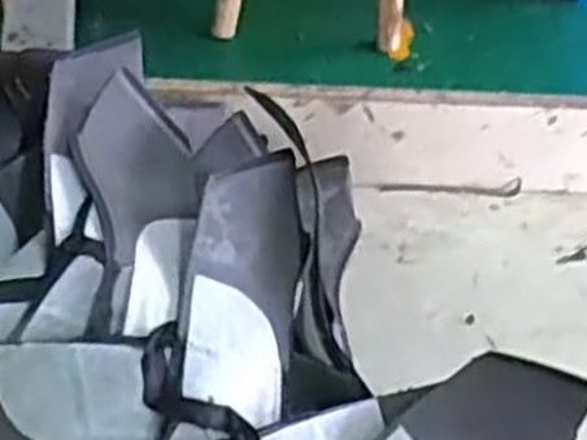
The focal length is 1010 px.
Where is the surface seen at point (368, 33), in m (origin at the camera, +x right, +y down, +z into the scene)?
(0.137, -0.343, 1.895)

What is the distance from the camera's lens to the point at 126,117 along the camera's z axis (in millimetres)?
601

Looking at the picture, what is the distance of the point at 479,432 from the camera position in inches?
20.99

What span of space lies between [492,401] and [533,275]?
201 millimetres

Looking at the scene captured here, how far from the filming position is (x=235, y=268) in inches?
22.25

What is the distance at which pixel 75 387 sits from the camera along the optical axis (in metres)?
0.517

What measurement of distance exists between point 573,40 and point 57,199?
1.574 m

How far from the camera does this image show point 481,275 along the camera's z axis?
2.341 feet

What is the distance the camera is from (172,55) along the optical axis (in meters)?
1.808

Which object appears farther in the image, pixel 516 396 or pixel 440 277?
pixel 440 277

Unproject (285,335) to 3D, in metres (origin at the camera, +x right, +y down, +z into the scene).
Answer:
(-0.005, 0.065, 0.564)

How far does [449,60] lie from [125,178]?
54.62 inches

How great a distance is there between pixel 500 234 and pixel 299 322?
0.224m

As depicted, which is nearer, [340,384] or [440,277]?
[340,384]

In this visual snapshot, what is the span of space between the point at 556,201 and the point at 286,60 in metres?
1.137

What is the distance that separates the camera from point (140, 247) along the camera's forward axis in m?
0.554

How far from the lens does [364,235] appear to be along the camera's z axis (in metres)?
0.722

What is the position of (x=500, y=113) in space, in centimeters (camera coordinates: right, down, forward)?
(14.4, -7.3, 71.1)

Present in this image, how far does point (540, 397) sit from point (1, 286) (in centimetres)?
29.6

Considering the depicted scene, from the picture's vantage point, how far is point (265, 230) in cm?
58.8
